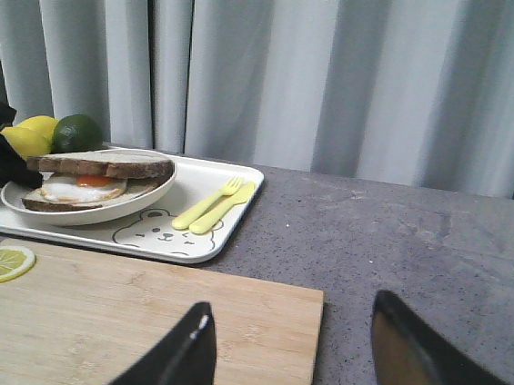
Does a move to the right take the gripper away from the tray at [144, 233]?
yes
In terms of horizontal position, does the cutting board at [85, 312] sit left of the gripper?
yes
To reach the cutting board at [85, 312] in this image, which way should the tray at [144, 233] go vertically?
down
